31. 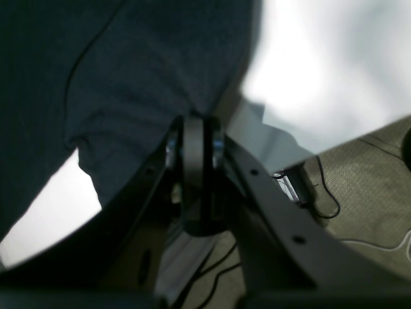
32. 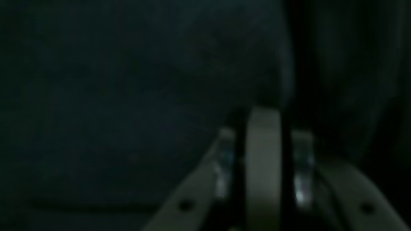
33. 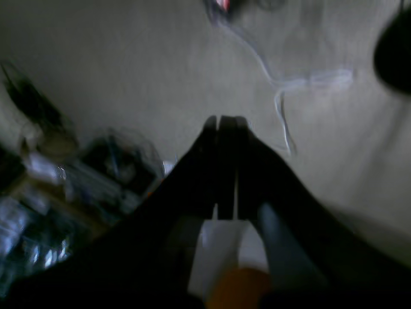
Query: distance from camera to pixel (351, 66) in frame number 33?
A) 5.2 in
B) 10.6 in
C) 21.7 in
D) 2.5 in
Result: C) 21.7 in
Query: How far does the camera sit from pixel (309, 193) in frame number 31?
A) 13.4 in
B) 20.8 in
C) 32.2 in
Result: C) 32.2 in
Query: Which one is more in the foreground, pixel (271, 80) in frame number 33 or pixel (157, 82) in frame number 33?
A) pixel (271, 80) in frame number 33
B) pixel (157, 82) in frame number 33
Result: A) pixel (271, 80) in frame number 33
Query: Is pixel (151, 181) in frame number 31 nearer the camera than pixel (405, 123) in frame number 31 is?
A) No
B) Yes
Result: B) Yes
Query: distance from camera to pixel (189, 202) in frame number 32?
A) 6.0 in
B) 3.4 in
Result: B) 3.4 in
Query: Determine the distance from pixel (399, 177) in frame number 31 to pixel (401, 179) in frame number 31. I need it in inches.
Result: 0.3 in.
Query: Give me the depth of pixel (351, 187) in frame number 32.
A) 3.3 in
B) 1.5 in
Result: A) 3.3 in
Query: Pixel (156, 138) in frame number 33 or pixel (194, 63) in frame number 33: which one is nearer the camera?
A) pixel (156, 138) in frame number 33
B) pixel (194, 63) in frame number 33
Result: B) pixel (194, 63) in frame number 33
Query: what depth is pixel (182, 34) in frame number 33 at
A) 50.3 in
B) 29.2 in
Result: B) 29.2 in
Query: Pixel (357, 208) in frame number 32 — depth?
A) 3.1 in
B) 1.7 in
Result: A) 3.1 in
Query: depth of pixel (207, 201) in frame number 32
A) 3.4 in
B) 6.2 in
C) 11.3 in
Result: A) 3.4 in
